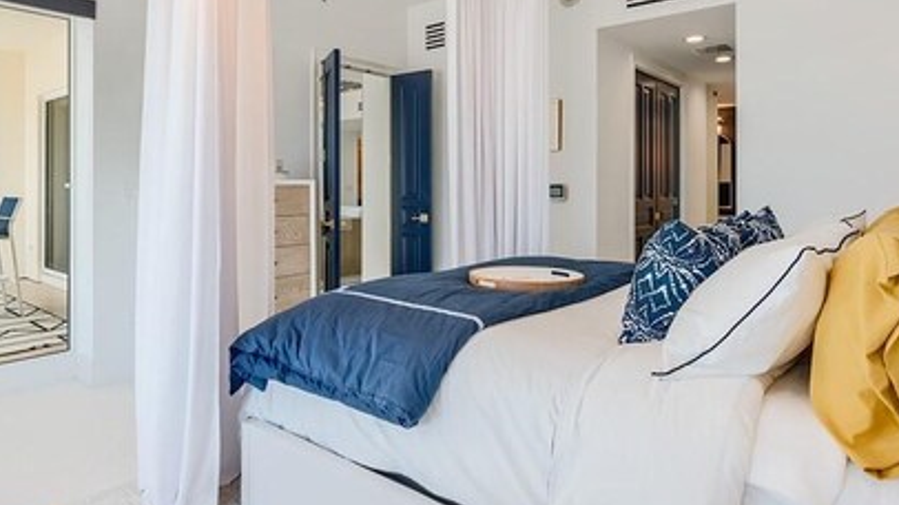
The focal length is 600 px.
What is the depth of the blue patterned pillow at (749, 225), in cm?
211.1
